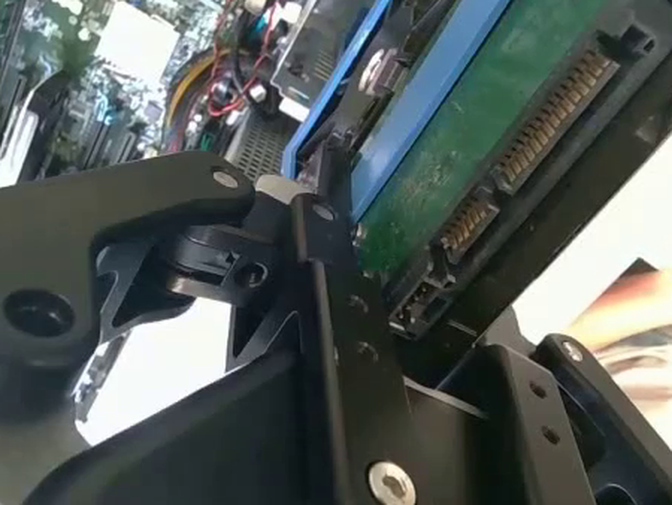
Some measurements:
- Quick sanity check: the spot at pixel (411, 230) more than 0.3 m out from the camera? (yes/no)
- No.
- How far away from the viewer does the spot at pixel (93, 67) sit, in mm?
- 416 mm.
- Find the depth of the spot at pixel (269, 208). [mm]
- 118 mm.
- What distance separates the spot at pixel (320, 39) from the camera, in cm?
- 27.3 cm.
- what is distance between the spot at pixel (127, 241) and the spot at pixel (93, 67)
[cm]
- 37.8 cm.
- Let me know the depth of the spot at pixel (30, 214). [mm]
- 80 mm.
